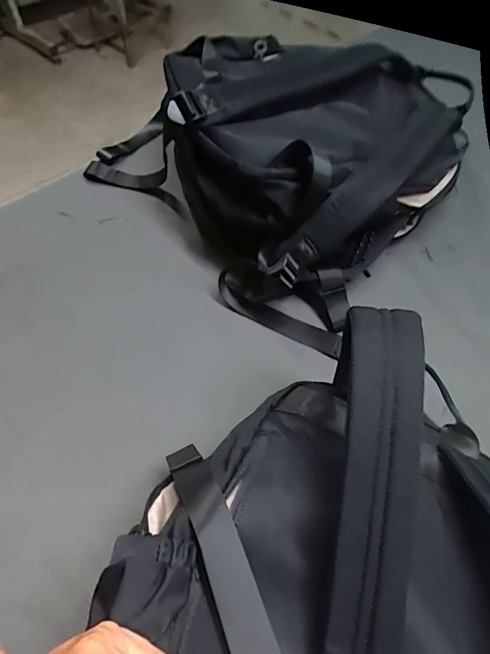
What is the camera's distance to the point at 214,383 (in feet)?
1.629

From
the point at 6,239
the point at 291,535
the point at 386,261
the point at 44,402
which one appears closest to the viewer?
the point at 291,535

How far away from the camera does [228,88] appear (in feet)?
1.591

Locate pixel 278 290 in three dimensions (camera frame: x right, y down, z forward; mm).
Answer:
(38, -42, 494)

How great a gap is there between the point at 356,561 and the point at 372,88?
1.748 ft

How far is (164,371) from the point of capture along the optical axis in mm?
494

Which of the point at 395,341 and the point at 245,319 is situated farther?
the point at 245,319

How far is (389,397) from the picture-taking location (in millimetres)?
273

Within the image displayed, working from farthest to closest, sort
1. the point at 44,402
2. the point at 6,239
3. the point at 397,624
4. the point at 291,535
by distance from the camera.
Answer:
the point at 6,239 > the point at 44,402 > the point at 291,535 > the point at 397,624

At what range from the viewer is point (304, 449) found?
1.062 ft

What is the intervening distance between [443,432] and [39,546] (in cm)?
36.2

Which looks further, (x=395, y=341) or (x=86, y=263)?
(x=86, y=263)

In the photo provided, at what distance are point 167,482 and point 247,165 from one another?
0.295 metres

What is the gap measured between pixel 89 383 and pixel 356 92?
0.475 meters

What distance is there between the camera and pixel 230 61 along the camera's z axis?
556 mm

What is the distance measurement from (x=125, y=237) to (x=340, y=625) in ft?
1.612

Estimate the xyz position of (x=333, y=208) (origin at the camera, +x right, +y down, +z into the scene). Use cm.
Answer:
(9.0, -12.0, 44.0)

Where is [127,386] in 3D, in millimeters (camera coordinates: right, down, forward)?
(-133, 67, 489)

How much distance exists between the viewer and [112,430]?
481 mm

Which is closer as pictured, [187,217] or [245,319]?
[245,319]

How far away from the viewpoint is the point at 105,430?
0.479 m

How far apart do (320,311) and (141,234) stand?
258mm

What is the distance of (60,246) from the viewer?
23.18 inches
